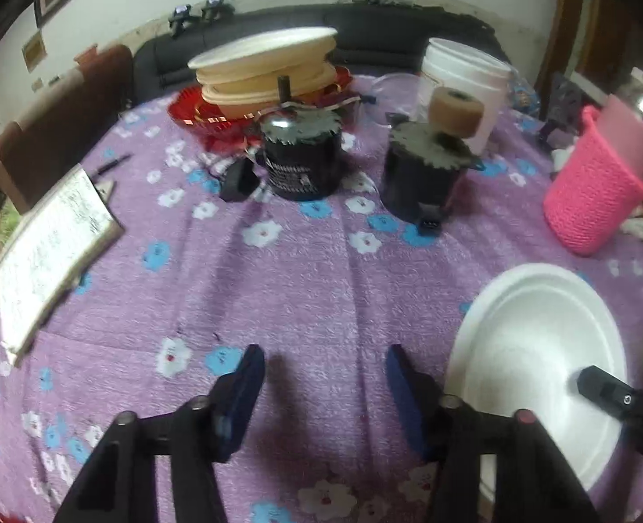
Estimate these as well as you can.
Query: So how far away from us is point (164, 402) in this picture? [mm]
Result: 116
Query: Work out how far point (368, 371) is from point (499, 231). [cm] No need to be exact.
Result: 15
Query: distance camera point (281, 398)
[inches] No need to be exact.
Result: 5
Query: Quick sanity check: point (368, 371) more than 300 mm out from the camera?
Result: No
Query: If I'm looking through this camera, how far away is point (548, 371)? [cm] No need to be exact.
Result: 11
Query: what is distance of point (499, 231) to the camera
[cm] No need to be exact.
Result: 17
